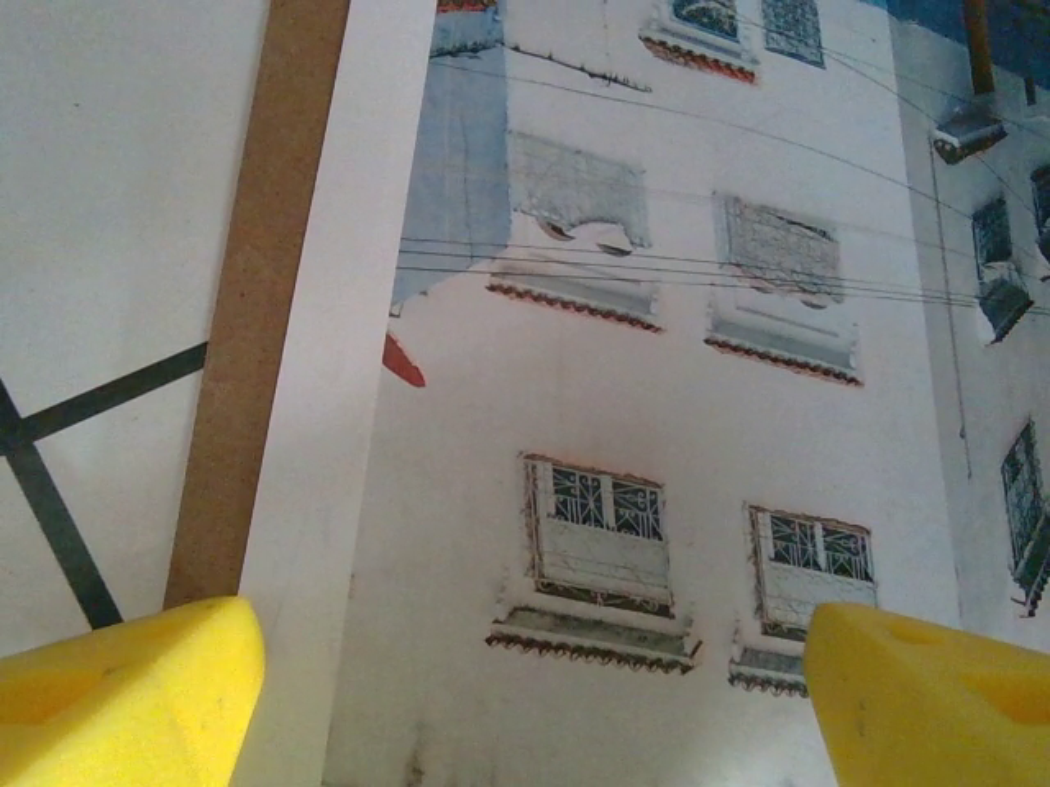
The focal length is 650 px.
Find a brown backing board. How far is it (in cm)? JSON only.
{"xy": [304, 28], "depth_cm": 12.2}
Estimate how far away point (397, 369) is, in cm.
11.2
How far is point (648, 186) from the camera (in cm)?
13.5
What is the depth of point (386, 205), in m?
0.12
